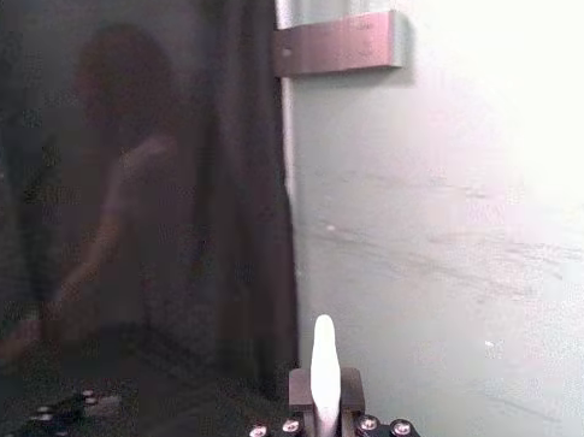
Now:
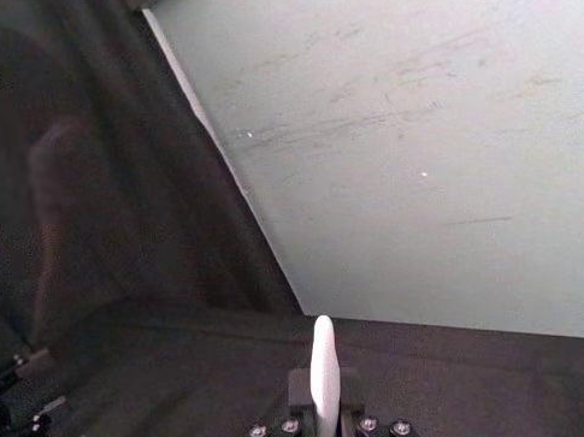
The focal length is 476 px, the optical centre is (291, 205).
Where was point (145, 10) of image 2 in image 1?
[284, 79]
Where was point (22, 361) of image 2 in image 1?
[93, 401]
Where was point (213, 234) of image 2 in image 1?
[253, 297]
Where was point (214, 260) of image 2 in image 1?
[242, 322]
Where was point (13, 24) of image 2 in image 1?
[171, 45]
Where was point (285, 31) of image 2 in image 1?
[414, 162]
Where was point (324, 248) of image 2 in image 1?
[351, 357]
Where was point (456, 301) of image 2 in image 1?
out of view
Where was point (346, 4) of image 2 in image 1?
[484, 170]
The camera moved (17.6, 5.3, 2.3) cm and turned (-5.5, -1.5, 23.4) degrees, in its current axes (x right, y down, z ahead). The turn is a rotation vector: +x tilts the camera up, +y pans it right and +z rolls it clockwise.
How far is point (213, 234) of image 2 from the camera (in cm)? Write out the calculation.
In image 1: (253, 297)
Lens distortion: small
Without the rotation = (253, 297) rotated by (5.5, 1.5, -23.4) degrees = (296, 256)
Shift in x = 296 - 213 = 83 px
Pixels from centre = 296 - 291 = 5 px
Depth = (focal length * move right - pixels from centre * move ahead) / shift = (476 * 17.6 - 5 * 2.3) / 83 = (8377.6 - 11.5) / 83 = 8366.1 / 83 = 100.8 cm
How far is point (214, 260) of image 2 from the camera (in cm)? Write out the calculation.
In image 1: (242, 322)
Lens distortion: small
Without the rotation = (242, 322) rotated by (5.5, 1.5, -23.4) degrees = (295, 283)
Shift in x = 295 - 214 = 81 px
Pixels from centre = 295 - 291 = 4 px
Depth = (focal length * move right - pixels from centre * move ahead) / shift = (476 * 17.6 - 4 * 2.3) / 81 = (8377.6 - 9.2) / 81 = 8368.4 / 81 = 103.3 cm
